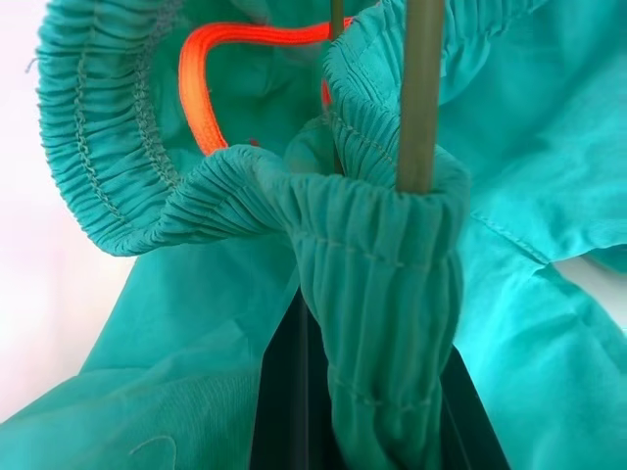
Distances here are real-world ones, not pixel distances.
| the spot at pixel 546,374 to the spot at pixel 108,165 dist | 17 cm |
| camera range to the spot at pixel 156,299 | 15 cm |
| the spot at pixel 170,320 distance to camera | 14 cm |
